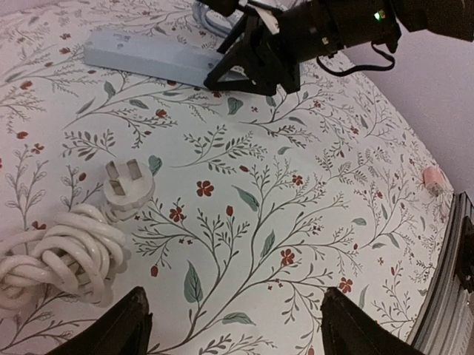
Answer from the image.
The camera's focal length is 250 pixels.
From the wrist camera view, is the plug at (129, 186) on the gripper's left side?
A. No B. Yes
B
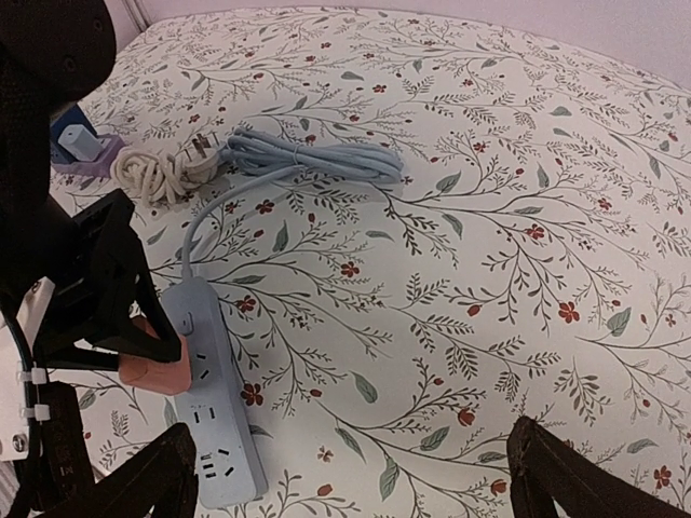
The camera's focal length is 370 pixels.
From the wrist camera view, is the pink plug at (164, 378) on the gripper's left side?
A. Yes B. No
A
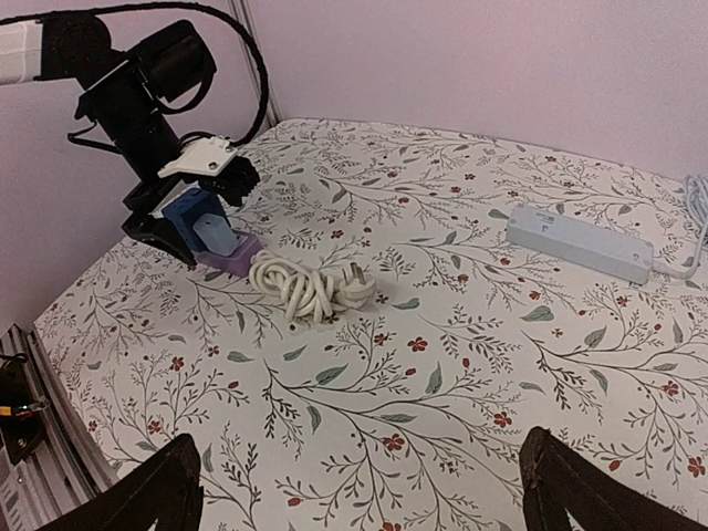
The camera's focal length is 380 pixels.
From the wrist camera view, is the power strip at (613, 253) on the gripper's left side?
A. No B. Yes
A
